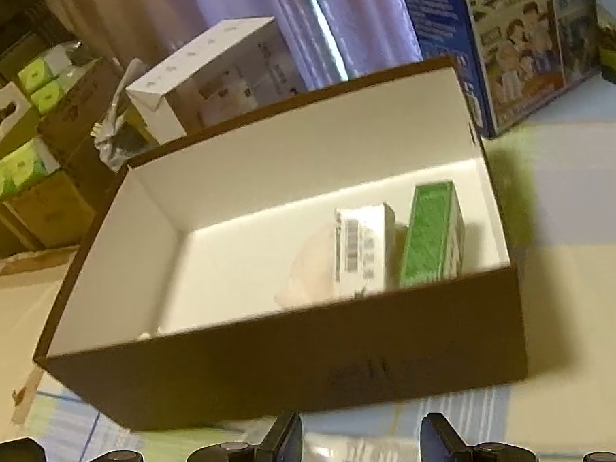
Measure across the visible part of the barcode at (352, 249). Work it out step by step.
True size ≈ 3.8 cm
Edges: (352, 219), (352, 272)
Size in pixels = 272 - 219 = 53 px
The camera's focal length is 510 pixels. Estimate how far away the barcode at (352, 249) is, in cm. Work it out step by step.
Depth = focal length · true size / size in pixels = 510 · 3.8 / 53 = 36.6 cm
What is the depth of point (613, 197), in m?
0.393
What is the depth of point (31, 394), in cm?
91.6
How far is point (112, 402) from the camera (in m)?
0.361
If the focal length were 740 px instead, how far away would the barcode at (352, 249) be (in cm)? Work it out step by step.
Depth = focal length · true size / size in pixels = 740 · 3.8 / 53 = 53.1 cm
